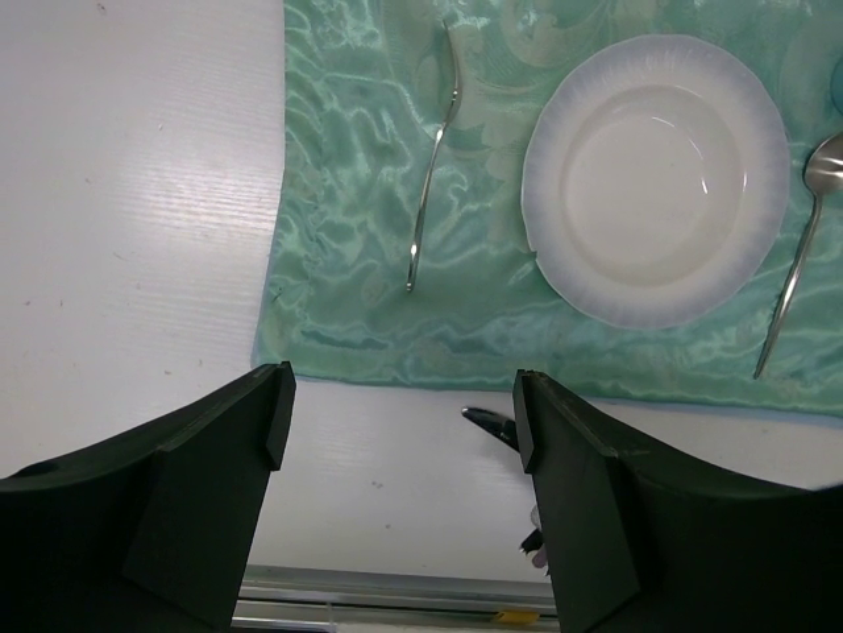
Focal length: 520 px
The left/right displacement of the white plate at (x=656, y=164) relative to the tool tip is 0.19 m to the right.
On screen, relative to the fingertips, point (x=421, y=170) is higher.
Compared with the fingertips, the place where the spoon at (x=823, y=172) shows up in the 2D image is higher.
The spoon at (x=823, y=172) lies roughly 0.44 m from the fingertips.
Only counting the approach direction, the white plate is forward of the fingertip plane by 0.27 m.
